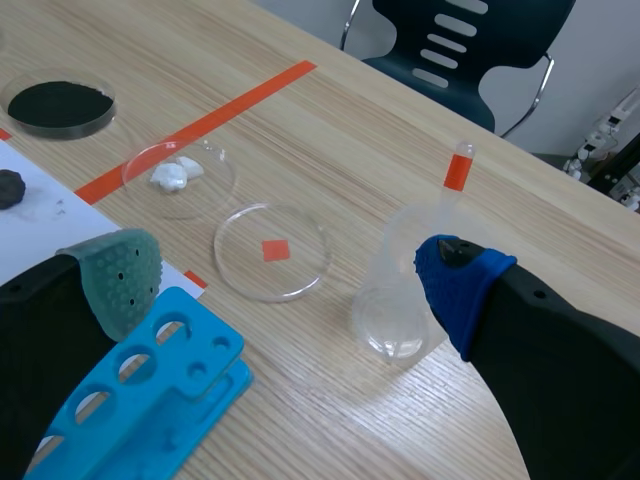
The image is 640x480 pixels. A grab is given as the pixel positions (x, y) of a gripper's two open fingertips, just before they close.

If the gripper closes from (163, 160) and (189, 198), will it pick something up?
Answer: Yes

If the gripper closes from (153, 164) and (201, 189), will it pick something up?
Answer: Yes

